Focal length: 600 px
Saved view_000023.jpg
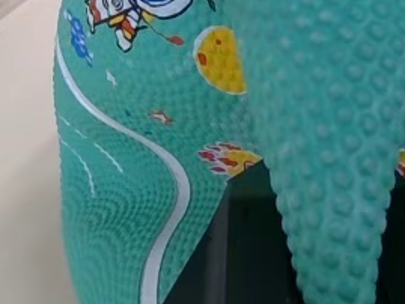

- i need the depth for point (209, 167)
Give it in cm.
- 12.0 cm
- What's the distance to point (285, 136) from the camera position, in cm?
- 6.4 cm
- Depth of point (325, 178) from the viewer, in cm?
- 6.1 cm
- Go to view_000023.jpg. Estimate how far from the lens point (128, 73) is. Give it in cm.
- 12.3 cm
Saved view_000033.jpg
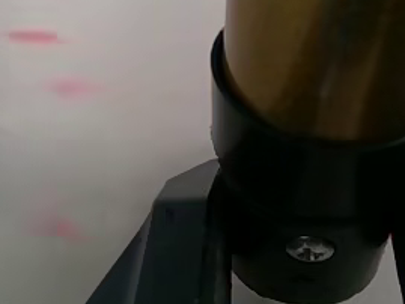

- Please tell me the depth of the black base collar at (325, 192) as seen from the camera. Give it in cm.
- 7.3 cm
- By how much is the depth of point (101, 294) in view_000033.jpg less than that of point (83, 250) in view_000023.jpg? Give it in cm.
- 7.3 cm
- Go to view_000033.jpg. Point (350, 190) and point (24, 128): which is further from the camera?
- point (24, 128)
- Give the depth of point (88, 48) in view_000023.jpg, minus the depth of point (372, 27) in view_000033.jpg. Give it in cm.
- 7.4 cm
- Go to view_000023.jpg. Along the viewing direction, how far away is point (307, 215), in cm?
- 6.1 cm
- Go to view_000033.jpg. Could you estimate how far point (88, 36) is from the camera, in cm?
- 13.5 cm
